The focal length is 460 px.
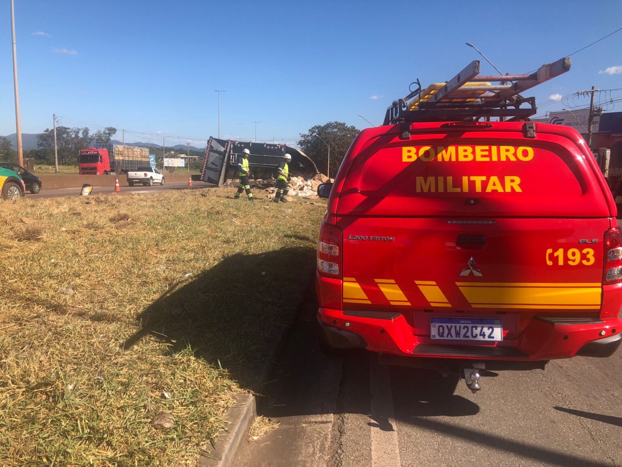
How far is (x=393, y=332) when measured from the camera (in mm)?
3105

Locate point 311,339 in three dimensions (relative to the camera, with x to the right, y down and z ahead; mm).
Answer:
(2, 1158, 5027)

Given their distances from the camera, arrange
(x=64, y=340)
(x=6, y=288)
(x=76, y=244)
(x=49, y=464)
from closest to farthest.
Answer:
1. (x=49, y=464)
2. (x=64, y=340)
3. (x=6, y=288)
4. (x=76, y=244)

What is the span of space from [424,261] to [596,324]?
1.17m

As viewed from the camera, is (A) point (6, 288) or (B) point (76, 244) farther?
(B) point (76, 244)

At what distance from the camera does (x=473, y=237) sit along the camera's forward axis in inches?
119

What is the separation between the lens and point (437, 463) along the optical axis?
9.24 ft

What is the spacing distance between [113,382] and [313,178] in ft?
78.7

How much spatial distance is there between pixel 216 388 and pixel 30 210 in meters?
6.79

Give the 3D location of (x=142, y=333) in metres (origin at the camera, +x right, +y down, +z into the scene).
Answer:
(-1.49, 0.88, 4.05)

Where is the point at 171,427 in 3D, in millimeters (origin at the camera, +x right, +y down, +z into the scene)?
(-881, 1217, 2893)

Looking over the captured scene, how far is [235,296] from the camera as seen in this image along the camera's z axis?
17.3 feet

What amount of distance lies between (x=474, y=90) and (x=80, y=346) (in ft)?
14.0

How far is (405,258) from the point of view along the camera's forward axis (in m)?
3.07

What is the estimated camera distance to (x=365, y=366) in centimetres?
434

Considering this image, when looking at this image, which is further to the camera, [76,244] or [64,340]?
[76,244]

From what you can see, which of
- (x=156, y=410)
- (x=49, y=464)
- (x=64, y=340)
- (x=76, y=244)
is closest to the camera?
(x=49, y=464)

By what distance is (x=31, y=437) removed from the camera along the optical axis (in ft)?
8.57

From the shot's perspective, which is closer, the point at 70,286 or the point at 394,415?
the point at 394,415

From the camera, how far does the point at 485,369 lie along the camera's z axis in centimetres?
316

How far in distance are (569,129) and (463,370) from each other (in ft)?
5.98

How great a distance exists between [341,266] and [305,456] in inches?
49.0

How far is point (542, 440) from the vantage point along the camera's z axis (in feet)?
9.95
